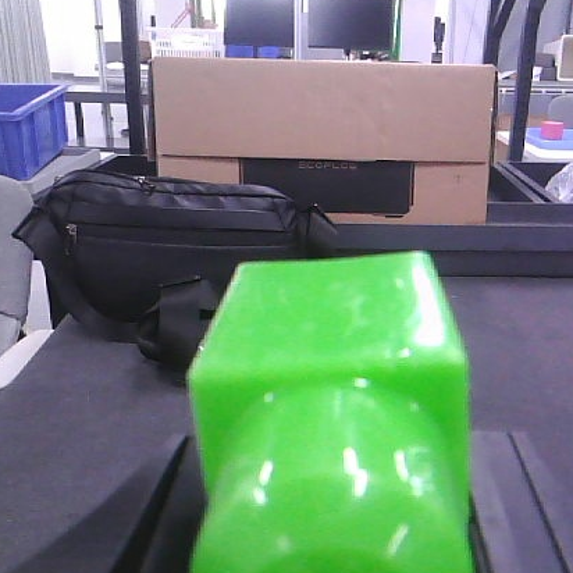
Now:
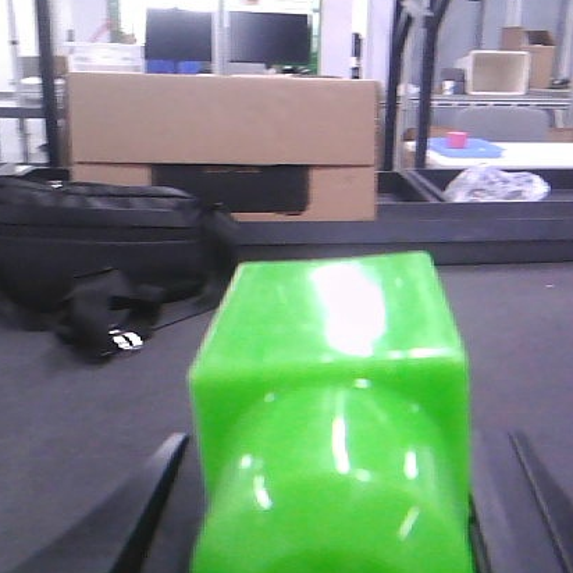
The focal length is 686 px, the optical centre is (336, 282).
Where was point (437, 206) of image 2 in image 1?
[547, 207]
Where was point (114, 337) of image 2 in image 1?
hidden
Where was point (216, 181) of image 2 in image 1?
[310, 178]
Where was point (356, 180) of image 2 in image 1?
[467, 178]
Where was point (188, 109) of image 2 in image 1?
[283, 98]
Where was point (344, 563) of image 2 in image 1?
moved
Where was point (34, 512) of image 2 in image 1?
hidden
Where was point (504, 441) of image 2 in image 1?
on the gripper
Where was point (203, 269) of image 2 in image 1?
hidden
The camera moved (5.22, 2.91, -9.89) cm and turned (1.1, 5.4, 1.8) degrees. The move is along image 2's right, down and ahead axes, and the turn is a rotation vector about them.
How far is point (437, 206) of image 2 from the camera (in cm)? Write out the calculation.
Match in image 1: (547, 207)
Lens distortion: small
Corrected for the turn = (547, 207) rotated by (-1.1, -5.4, -1.8) degrees = (476, 217)
Parallax in x = 476 - 437 = 39 px
Pixels from centre = 476 - 336 = 140 px
Depth = (focal length * move right - pixels from centre * move ahead) / parallax = (686 * 5.22 - 140 * (-9.89)) / 39 = (3580.92 - (-1384.6)) / 39 = 4965.52 / 39 = 127.3 cm
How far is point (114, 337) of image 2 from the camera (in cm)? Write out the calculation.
Match in image 1: hidden, so can't triangulate
Depth by eye ~ 76.5 cm
